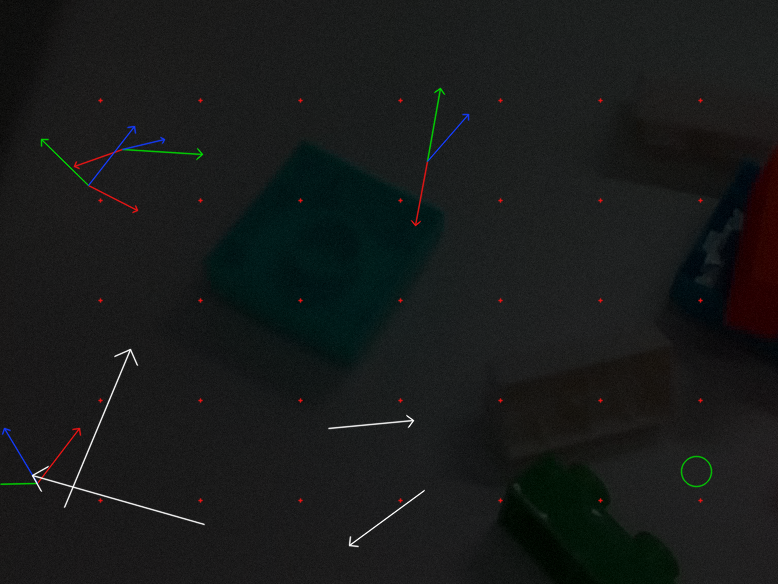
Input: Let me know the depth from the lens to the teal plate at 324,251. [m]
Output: 0.226
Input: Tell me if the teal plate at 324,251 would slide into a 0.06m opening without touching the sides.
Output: Yes
